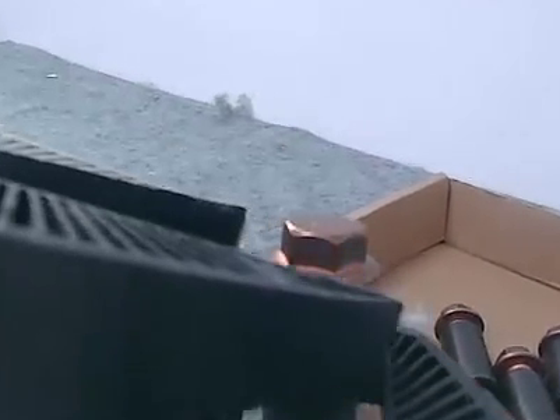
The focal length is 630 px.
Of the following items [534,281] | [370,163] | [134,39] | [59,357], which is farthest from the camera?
[134,39]

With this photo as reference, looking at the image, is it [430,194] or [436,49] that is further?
[436,49]

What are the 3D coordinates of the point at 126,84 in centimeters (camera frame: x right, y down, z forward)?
(-13.7, -11.3, 58.2)

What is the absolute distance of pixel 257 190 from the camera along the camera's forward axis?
0.398 m

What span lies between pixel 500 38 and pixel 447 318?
0.225 metres

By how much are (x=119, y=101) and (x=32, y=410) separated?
0.498 m

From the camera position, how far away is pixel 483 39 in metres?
0.402

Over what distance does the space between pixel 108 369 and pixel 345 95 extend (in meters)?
0.423

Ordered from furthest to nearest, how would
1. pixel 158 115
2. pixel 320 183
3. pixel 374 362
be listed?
pixel 158 115
pixel 320 183
pixel 374 362

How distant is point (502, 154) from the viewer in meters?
0.420

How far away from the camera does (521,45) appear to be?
0.390 metres

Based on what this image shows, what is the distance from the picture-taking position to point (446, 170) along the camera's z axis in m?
0.447

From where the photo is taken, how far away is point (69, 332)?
0.218 feet

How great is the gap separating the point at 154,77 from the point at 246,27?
0.115 meters

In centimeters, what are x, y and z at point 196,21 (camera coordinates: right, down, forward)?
(-6.9, -15.7, 53.1)

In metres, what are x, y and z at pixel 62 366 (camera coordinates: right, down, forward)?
(-0.021, 0.015, 0.066)

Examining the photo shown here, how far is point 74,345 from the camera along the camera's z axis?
0.067 metres

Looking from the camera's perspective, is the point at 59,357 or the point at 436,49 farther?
the point at 436,49

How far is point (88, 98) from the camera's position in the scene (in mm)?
540

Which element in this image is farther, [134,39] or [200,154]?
[134,39]

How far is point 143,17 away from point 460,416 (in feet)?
1.740

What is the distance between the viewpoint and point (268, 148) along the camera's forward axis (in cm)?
46.4

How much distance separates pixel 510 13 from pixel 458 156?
0.104m
